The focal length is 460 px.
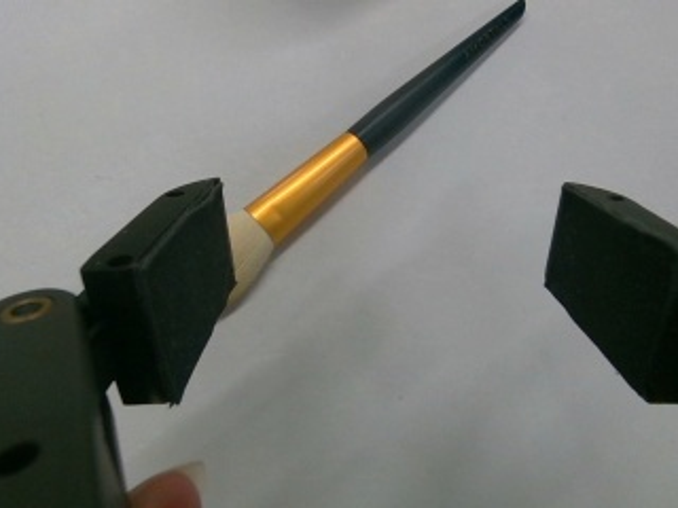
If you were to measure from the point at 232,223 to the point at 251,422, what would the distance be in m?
0.06

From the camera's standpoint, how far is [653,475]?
12.3 cm

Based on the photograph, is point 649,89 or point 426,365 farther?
point 649,89

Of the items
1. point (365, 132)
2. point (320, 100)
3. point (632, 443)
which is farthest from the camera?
point (320, 100)

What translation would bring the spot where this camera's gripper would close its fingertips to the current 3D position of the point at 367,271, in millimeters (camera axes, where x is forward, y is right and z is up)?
(46, -1, -11)

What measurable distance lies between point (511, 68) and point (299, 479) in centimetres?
17.0

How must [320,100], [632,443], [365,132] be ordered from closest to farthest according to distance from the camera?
[632,443]
[365,132]
[320,100]

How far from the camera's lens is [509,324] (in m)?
0.14

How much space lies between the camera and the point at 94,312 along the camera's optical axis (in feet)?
0.25

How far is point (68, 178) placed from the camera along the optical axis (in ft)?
0.58

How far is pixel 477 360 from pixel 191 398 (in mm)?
87

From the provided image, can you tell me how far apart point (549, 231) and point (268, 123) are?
4.41 inches

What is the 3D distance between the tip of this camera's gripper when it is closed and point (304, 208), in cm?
5.4

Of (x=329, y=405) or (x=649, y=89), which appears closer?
(x=329, y=405)

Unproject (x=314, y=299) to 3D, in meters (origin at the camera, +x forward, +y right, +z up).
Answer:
(0.150, -0.008, -0.015)

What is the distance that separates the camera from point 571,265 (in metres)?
0.10

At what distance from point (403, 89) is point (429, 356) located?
0.10 meters

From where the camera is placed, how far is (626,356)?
0.08m

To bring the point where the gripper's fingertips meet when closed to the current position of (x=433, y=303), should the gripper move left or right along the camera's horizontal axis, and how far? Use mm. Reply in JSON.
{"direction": "right", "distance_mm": 20}

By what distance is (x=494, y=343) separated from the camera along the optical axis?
0.14 meters

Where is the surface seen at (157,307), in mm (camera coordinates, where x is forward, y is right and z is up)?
(78, -30, -9)

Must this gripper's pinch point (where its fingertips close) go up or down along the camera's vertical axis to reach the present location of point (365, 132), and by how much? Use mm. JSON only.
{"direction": "up", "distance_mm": 39}

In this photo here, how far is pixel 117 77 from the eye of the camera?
0.20 m

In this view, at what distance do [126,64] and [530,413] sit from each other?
204 millimetres

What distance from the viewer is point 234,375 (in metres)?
0.14

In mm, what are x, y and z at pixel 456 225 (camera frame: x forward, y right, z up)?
(158, 41, 10)
